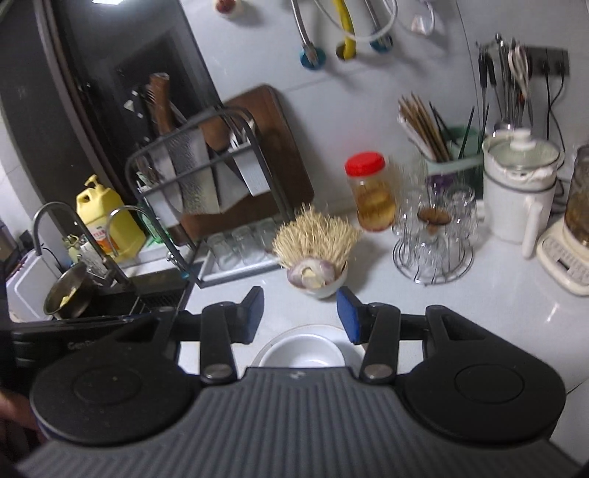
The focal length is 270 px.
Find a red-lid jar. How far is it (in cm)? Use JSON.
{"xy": [364, 168], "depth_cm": 56.4}
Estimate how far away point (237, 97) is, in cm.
54.9
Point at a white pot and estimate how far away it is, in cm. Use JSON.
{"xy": [516, 216], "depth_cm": 40.1}
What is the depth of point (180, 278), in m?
0.740
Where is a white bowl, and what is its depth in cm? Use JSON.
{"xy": [305, 350], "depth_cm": 36.8}
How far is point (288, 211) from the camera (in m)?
0.569
